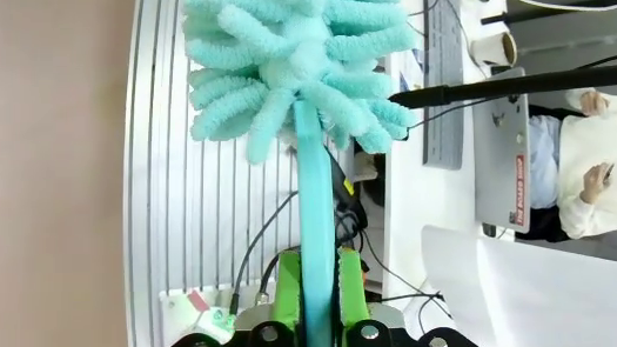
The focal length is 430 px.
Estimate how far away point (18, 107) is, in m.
0.409
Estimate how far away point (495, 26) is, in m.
1.040
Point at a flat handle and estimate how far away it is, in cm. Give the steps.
Pixel: (317, 231)
Edge pixels: (300, 268), (333, 267)
Span in the image = √((333 − 300)² + (268 − 267)²) = 33 px
Actual span ≈ 1.1 cm
Depth = focal length × actual span ÷ span in the image = 430 × 1.1 ÷ 33 = 14.3 cm
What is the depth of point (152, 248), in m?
0.640
